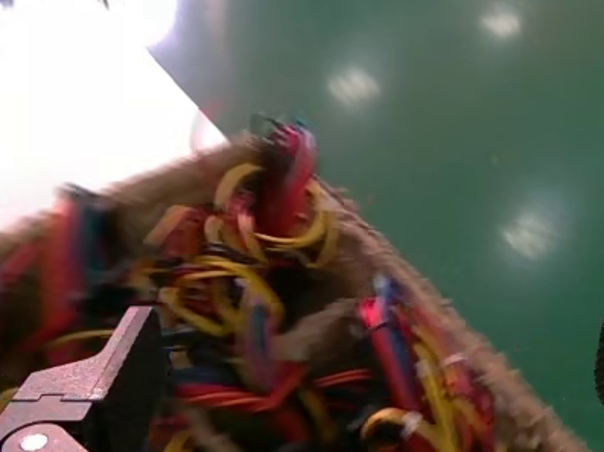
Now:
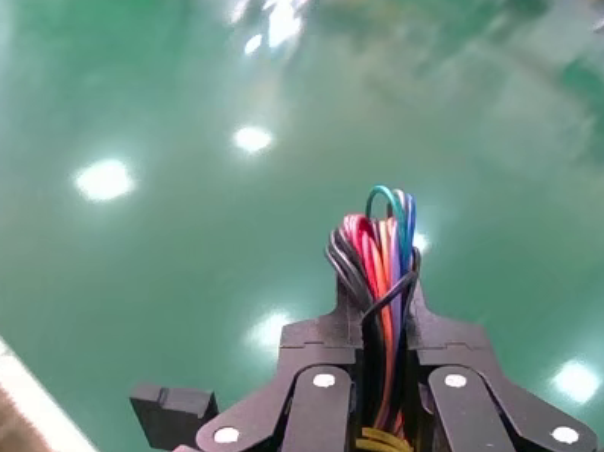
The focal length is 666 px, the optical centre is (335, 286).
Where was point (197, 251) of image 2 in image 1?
[455, 142]
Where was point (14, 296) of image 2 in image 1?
hidden
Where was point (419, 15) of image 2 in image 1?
out of view
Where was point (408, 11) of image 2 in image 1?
out of view
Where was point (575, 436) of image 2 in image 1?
on the gripper
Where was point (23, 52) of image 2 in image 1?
out of view
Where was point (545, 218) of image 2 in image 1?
out of view
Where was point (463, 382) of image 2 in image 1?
on the gripper
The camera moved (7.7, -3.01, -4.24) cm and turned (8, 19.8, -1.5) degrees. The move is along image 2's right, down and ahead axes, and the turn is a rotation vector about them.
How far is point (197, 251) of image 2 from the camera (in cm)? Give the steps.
Match in image 1: (455, 142)
Lens distortion: small
Corrected for the turn = (455, 142) rotated by (-8, -19.8, 1.5) degrees = (225, 238)
Disparity in x = 225 − 197 = 28 px
Pixels from centre = 225 − 335 = -110 px
Depth = (focal length × move right − pixels from centre × move ahead) / disparity = (666 × 7.7 − (-110) × (-4.24)) / 28 = (5128.2 − 466.4) / 28 = 4661.8 / 28 = 166.5 cm
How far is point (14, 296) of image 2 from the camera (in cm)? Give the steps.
Match in image 1: hidden, so can't triangulate
Depth ≈ 139.7 cm
